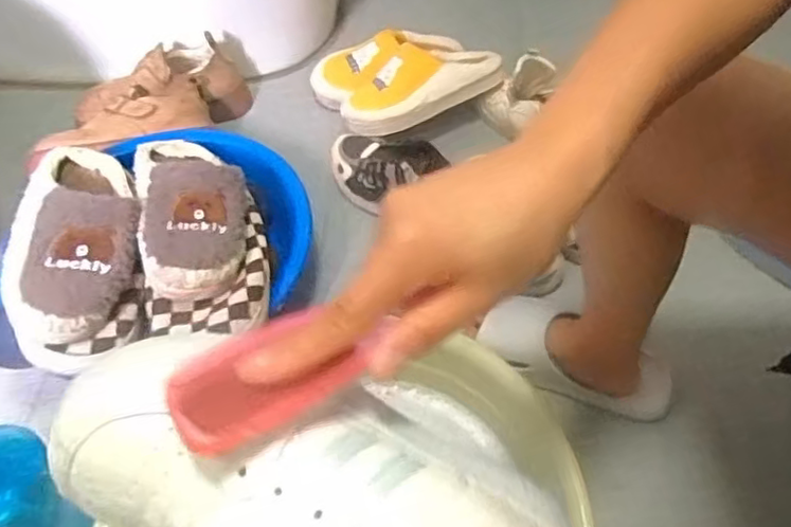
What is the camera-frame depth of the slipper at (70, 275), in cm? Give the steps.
Opposite edges: (66, 146), (73, 374)
True size across the view ≈ 24.6 cm
Size in pixels = √((73 - 66)² + (374 - 146)²) = 228 px
Focal length ≈ 650 px
Distance from the camera = focal length · true size / size in pixels = 650 · 24.6 / 228 = 70.1 cm
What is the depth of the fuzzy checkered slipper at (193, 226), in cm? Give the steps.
Opposite edges: (193, 143), (193, 333)
True size across the view ≈ 21.1 cm
Size in pixels = 333 - 143 = 190 px
Distance from the camera = focal length · true size / size in pixels = 650 · 21.1 / 190 = 72.2 cm
